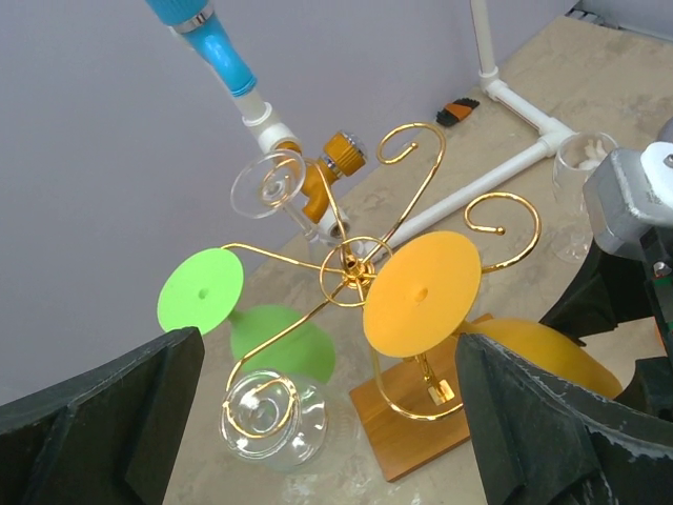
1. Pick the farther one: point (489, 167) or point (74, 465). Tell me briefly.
Between point (489, 167) and point (74, 465), the one lying at greater depth is point (489, 167).
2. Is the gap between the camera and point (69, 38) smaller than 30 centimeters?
No.
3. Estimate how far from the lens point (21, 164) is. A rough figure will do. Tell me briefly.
The distance between the lens and point (21, 164) is 53 centimeters.
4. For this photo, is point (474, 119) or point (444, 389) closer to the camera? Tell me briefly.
Between point (444, 389) and point (474, 119), the nearer to the camera turns out to be point (444, 389).
